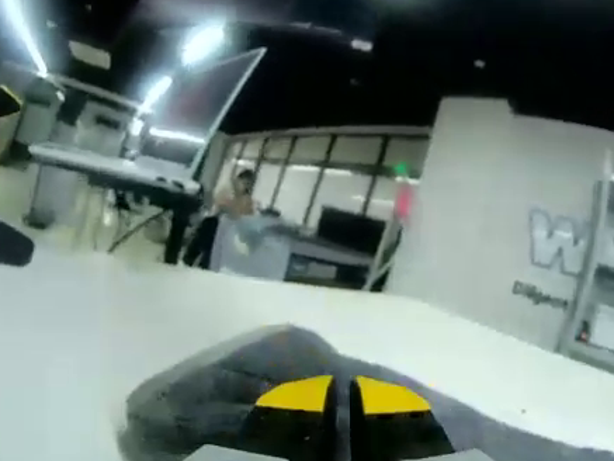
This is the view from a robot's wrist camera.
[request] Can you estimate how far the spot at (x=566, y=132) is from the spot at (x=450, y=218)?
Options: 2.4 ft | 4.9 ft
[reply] 4.9 ft
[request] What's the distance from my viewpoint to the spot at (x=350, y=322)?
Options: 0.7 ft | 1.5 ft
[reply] 1.5 ft
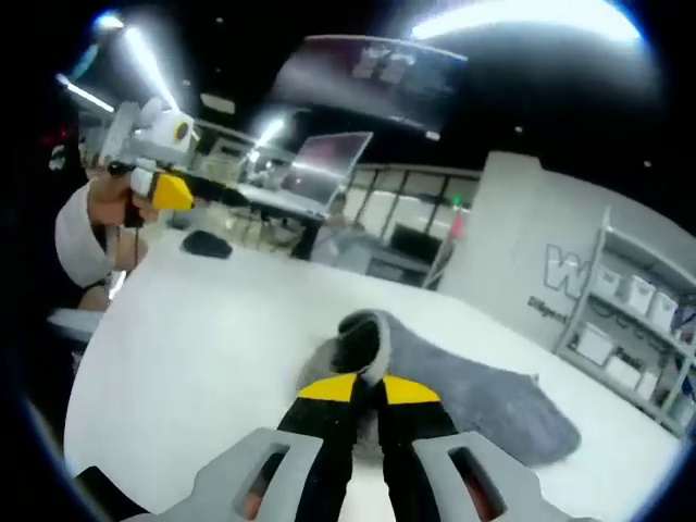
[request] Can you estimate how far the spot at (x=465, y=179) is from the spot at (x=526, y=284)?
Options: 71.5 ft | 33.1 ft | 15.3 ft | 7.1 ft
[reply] 7.1 ft
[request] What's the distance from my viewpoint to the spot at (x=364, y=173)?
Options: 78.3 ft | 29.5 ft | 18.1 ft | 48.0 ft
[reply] 18.1 ft
